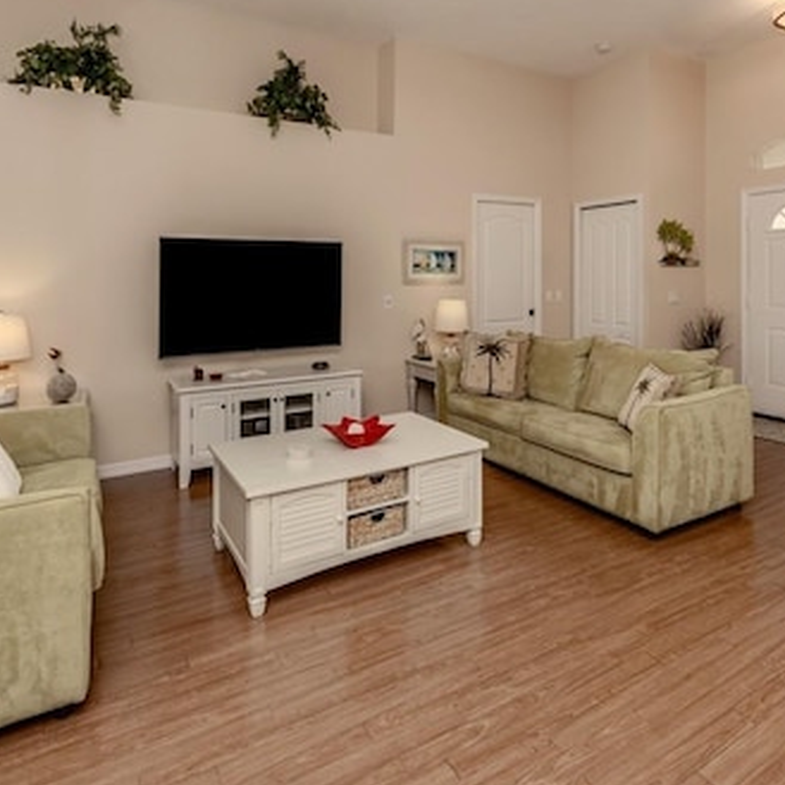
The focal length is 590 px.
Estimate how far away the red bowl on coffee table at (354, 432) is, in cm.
277.9
